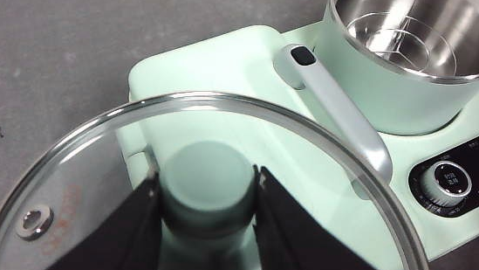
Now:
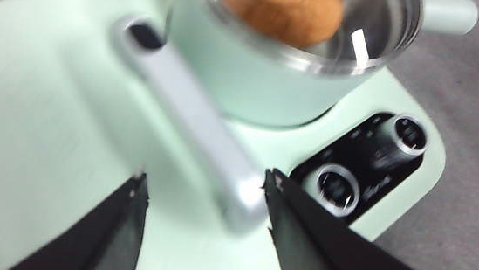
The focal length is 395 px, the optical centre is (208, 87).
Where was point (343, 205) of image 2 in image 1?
[456, 193]
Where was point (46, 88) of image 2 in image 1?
[237, 90]
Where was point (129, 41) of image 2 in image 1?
[290, 59]
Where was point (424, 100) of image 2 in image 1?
out of view
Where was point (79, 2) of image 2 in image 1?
[255, 40]
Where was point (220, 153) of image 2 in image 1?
[355, 128]
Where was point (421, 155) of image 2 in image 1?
out of view
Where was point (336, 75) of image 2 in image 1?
[445, 83]
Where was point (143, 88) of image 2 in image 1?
[298, 94]
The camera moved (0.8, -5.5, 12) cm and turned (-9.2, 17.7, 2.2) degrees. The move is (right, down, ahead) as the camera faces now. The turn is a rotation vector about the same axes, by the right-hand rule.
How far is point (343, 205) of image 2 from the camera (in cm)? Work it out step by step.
Same point in image 1: (456, 193)
Lens distortion: small
Without the rotation = (456, 193) rotated by (9.2, -17.7, -2.2) degrees = (308, 112)
Parallax in y = 112 - 205 = -93 px
Pixels from centre = 112 - 87 = 25 px
Depth = (focal length * move down - pixels from centre * move ahead) / parallax = (395 * (-5.5) - 25 * 12) / (-93) = (-2172.5 - 300) / (-93) = -2472.5 / (-93) = 26.6 cm
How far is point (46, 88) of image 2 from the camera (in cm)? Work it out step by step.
Same point in image 1: (237, 90)
Lens distortion: small
Without the rotation = (237, 90) rotated by (9.2, -17.7, -2.2) degrees = (111, 26)
Parallax in x = 111 - 46 = 65 px
Pixels from centre = 111 - 208 = -97 px
Depth = (focal length * move right - pixels from centre * move ahead) / parallax = (395 * 0.8 - (-97) * 12) / 65 = (316 - (-1164)) / 65 = 1480 / 65 = 22.8 cm
